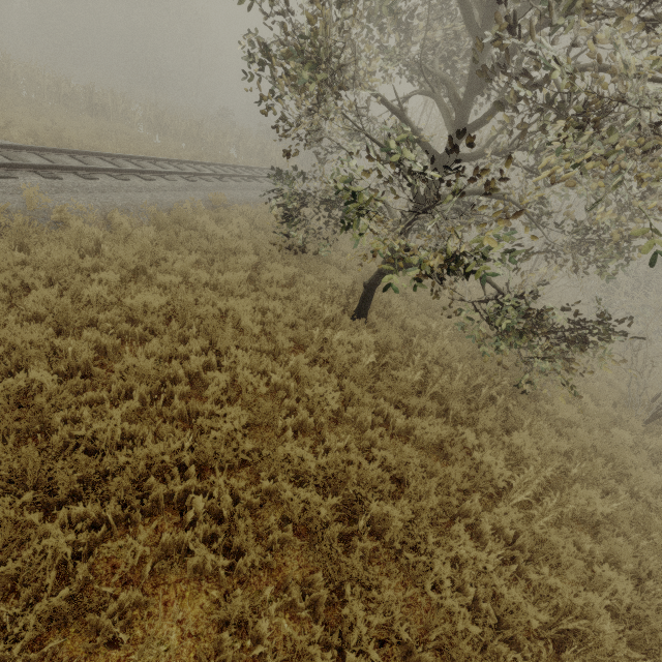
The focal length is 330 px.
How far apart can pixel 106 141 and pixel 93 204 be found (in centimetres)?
950

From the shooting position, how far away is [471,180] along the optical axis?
139 inches

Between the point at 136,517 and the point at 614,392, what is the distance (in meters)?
12.8

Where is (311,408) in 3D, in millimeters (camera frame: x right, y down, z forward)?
(-317, 1277, 5484)

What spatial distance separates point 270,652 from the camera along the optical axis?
2838 mm

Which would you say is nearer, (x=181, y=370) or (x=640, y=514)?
(x=181, y=370)

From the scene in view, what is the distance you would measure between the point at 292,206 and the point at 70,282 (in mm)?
5811

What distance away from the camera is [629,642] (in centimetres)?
414

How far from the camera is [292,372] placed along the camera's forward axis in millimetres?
6359

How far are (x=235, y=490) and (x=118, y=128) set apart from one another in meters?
21.5

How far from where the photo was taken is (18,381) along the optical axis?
4012 mm

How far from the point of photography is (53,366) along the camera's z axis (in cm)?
439

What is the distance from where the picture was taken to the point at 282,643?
3.00 meters

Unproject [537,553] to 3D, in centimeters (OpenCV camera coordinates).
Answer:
(287, 310, 461)

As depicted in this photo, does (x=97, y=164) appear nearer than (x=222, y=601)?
No

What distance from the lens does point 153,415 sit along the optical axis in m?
4.60

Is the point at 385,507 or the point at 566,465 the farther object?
the point at 566,465

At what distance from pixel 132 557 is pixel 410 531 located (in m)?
3.04

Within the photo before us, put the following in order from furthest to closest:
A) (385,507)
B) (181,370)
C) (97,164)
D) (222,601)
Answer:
(97,164) > (181,370) > (385,507) > (222,601)

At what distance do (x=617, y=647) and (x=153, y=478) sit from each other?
5302mm

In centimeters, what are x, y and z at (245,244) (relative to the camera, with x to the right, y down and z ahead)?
(-243, -246, 941)

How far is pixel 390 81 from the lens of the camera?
25.1 ft

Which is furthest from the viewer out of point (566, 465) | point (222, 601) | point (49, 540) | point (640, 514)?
point (566, 465)
